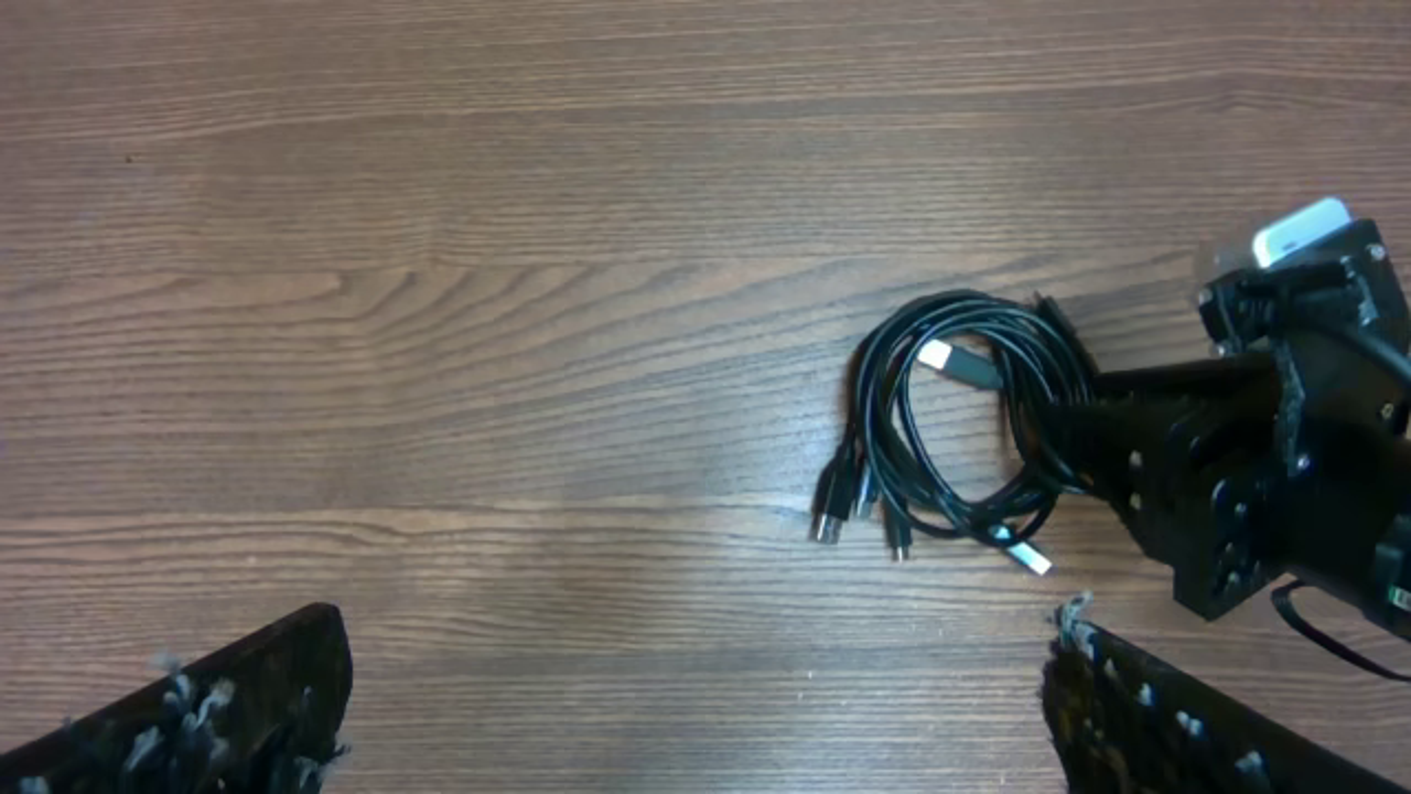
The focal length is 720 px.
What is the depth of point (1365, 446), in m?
0.21
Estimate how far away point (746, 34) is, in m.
0.40
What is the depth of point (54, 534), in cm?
34.9
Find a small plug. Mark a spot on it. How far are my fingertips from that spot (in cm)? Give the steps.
Where the fingertips would meet: at (700, 651), depth ≈ 9.5 cm
Small plug: at (834, 495), depth ≈ 34.5 cm
Ahead = object depth − fingertip depth = 34.5 − 9.5 = 25.0 cm
Right of the fingertips ≈ 6.2 cm
Down from the fingertips ≈ 1.3 cm
Straight-line distance = √(ahead² + right² + down²) = √(25.0² + 6.2² + 1.3²) = 25.8 cm
